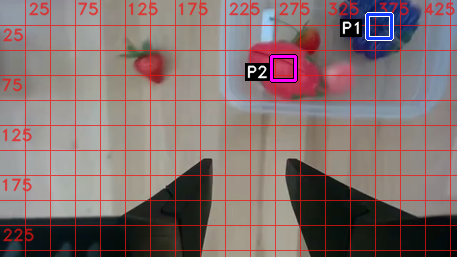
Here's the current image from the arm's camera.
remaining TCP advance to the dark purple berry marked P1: 10.0 centimetres
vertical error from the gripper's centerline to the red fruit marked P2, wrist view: up: 3.8 centimetres
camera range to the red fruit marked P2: 19.6 centimetres
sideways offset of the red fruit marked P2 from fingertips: right: 3.5 centimetres
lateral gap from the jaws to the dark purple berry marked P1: right: 10.6 centimetres
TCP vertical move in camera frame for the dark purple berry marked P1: up
